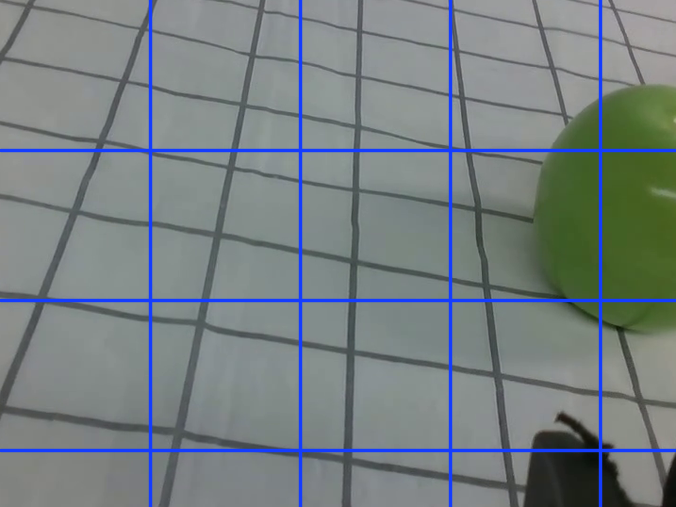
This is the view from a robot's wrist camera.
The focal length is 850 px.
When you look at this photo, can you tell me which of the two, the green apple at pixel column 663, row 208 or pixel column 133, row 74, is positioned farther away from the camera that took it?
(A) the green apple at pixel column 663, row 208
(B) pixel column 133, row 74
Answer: B
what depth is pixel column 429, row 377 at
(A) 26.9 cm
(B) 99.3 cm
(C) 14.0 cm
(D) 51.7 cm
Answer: A
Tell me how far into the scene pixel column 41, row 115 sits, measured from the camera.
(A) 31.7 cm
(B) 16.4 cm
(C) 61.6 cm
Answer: A
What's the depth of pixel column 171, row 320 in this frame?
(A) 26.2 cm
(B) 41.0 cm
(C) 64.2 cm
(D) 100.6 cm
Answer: A
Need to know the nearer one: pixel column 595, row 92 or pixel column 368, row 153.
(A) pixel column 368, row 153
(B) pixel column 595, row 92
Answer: A
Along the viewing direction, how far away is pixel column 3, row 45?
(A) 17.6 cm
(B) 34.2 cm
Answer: B
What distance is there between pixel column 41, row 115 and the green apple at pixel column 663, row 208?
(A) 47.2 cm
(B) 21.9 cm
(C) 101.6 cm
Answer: B
